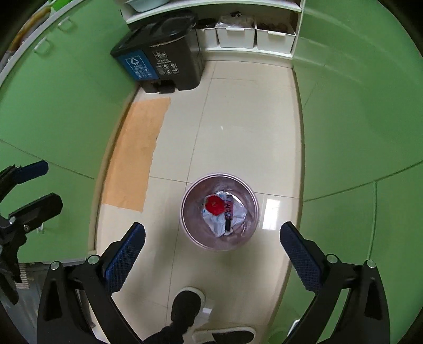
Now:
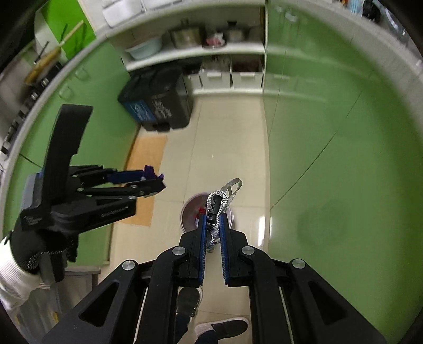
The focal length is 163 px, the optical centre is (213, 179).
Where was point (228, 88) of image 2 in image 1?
[251, 48]
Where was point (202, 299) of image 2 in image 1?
[205, 305]
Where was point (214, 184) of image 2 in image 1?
[228, 162]
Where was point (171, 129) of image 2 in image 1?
[176, 90]
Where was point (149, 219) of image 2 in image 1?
[141, 201]
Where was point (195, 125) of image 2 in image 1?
[207, 88]
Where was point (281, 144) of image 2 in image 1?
[335, 118]
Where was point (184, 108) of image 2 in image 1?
[194, 64]
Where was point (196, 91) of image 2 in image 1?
[211, 48]
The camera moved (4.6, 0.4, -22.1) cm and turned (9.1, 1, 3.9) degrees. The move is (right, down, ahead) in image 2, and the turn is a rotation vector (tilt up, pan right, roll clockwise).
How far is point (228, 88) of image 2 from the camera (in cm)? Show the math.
Match in image 1: (251, 48)
Lens distortion: too large to triangulate
Depth by eye ≈ 101.9 cm
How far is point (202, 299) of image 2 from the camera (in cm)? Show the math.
Match in image 1: (205, 305)
Lens distortion: too large to triangulate
Depth by eye ≈ 66.5 cm
